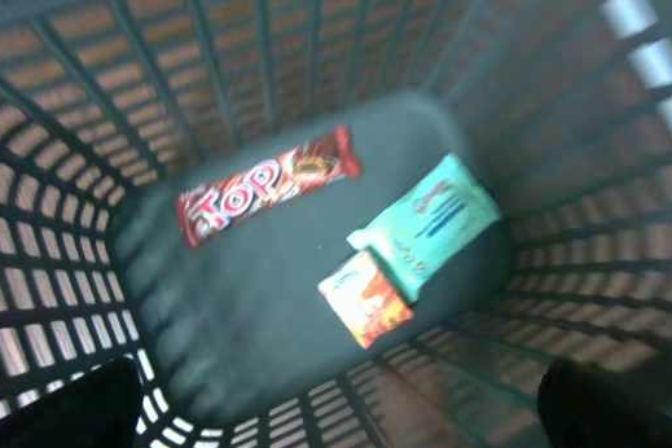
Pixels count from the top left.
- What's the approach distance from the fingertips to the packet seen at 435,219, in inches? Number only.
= 11.7
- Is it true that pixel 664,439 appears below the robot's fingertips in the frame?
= yes
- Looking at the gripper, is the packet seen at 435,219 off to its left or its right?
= right
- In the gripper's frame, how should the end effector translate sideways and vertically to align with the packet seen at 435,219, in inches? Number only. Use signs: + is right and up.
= (3.7, -3.7)
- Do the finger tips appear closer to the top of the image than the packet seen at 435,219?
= no
